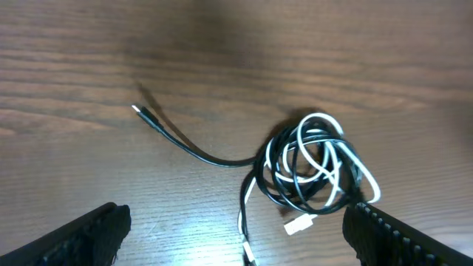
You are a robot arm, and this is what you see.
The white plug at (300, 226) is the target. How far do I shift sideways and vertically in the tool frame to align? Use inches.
2.4 in to the right and 4.4 in down
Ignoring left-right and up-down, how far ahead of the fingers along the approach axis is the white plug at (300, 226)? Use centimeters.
About 9.9 cm
